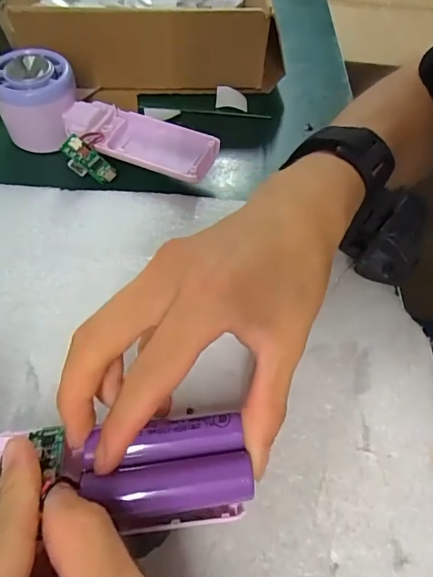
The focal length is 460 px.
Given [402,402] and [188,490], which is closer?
[188,490]

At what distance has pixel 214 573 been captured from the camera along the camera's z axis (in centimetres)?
20.1

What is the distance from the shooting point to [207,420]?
8.04 inches

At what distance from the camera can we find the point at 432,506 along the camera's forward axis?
0.692 ft

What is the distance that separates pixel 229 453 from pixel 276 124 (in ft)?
0.924

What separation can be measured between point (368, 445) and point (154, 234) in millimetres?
170

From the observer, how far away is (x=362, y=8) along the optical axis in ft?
2.222

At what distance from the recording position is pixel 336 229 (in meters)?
0.220

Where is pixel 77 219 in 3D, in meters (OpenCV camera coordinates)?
(-0.089, -0.046, 0.298)

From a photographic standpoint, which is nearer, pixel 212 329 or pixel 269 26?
pixel 212 329

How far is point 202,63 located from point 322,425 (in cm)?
29.7

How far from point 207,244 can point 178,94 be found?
260 millimetres

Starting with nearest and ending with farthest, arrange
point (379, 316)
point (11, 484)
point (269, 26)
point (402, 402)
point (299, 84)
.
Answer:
1. point (11, 484)
2. point (402, 402)
3. point (379, 316)
4. point (269, 26)
5. point (299, 84)

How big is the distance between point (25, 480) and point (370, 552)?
0.141 metres

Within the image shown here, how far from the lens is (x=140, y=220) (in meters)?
0.298

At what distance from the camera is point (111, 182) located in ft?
1.072

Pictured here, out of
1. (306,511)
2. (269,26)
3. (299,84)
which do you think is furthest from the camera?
(299,84)

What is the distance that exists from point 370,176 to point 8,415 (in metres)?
0.222

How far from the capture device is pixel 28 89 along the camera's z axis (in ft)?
1.007

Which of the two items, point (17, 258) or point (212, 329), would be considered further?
point (17, 258)

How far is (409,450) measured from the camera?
0.224m

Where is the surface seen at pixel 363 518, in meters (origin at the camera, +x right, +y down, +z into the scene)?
(0.064, 0.099, 0.210)

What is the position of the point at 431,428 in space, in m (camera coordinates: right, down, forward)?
(0.106, 0.068, 0.230)
